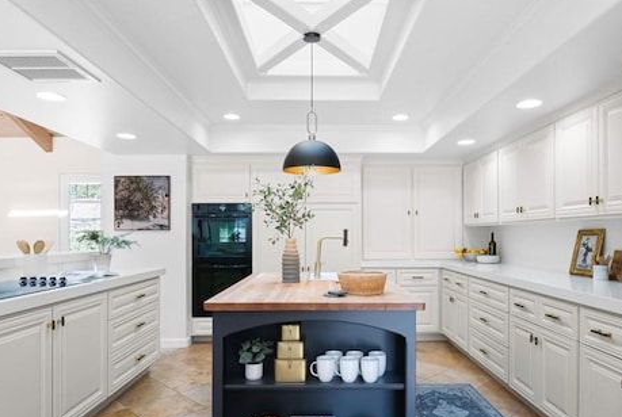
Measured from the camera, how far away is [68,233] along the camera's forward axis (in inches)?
249

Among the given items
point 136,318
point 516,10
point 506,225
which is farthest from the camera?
point 506,225

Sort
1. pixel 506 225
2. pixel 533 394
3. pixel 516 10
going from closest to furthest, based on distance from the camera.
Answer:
pixel 516 10 → pixel 533 394 → pixel 506 225

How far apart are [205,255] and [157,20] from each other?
116 inches

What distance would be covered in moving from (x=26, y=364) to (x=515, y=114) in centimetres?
362

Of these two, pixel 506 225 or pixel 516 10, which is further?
pixel 506 225

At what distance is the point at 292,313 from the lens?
203cm

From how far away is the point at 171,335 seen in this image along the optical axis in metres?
4.56

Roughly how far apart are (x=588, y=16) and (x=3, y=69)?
2.98 metres

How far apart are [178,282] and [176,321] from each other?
1.50ft

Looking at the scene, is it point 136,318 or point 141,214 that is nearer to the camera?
point 136,318

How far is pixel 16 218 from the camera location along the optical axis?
251 inches

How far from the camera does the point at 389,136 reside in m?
4.59

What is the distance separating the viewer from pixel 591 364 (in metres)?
2.12

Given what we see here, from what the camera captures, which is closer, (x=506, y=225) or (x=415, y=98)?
(x=415, y=98)

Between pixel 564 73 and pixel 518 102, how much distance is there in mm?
495

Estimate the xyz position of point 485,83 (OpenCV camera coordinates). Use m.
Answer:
(1.23, -0.88, 2.81)

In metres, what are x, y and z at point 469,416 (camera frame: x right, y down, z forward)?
(1.12, 1.47, 2.70)

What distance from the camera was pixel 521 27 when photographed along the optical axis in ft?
7.38

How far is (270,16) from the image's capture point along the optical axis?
9.22ft

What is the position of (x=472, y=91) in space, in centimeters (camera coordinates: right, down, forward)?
(123, -89, 304)

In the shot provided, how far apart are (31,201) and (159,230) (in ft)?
10.5

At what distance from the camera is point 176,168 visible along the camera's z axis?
15.3ft
